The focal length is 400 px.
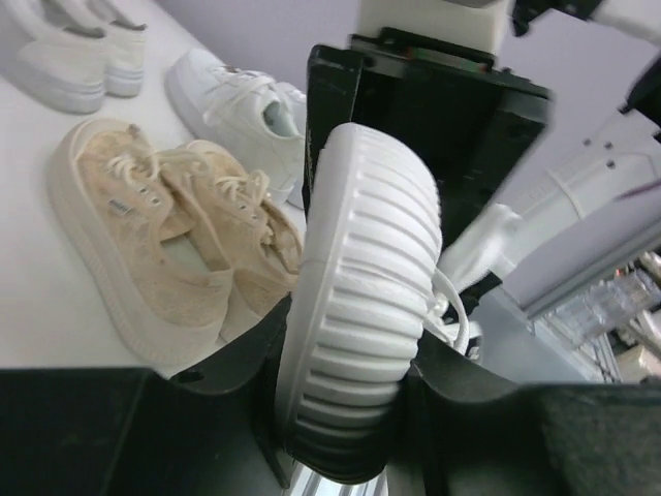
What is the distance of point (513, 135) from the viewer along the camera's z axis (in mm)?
164

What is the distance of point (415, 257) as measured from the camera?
84 mm

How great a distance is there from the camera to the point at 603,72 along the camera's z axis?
0.604 metres

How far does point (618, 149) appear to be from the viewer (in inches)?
14.80

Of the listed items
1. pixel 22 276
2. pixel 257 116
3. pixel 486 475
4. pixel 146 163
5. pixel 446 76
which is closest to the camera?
pixel 486 475

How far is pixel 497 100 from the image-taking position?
164mm

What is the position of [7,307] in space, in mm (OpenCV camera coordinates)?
(-227, 41, 276)

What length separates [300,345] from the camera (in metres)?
0.075

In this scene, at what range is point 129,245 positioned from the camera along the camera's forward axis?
0.300 meters

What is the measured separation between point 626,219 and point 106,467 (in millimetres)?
867

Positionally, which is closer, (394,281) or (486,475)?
(486,475)

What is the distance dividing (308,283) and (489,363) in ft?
2.037

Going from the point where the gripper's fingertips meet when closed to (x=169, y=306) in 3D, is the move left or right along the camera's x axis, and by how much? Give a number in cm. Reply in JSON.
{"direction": "left", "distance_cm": 12.1}

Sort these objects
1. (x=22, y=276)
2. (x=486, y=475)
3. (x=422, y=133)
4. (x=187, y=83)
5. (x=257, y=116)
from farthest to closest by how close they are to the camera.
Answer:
(x=187, y=83) > (x=257, y=116) > (x=22, y=276) > (x=422, y=133) > (x=486, y=475)

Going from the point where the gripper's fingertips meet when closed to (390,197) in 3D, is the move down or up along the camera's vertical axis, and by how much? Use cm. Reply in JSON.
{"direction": "up", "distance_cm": 2.9}

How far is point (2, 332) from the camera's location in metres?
0.265

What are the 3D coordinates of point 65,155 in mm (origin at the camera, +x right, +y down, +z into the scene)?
(-230, -79, 340)

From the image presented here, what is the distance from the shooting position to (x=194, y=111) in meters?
0.524

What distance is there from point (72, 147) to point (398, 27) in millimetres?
307

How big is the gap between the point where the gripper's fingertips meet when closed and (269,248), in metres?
0.249

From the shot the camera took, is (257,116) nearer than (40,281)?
No

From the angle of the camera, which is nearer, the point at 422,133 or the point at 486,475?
the point at 486,475

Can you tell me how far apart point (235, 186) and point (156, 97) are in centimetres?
24.2

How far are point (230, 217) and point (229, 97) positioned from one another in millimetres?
205

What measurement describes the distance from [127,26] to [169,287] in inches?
13.57

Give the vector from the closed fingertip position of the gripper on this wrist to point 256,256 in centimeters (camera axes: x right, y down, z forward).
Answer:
(-6.9, -1.2, 19.9)

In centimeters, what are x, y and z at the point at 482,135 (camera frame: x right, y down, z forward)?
(6.2, -4.8, 16.9)
